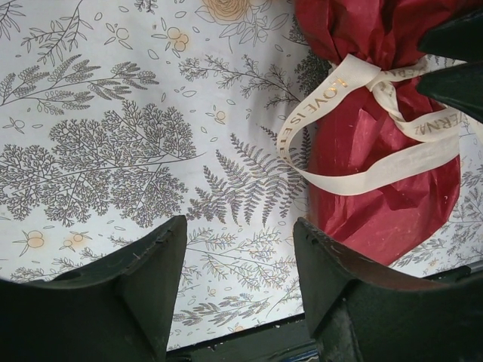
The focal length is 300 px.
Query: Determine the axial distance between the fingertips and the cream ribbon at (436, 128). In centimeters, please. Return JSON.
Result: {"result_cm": 10.3}
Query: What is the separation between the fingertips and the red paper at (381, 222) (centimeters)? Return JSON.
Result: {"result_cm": 16.7}
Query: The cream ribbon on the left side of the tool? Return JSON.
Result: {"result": false}
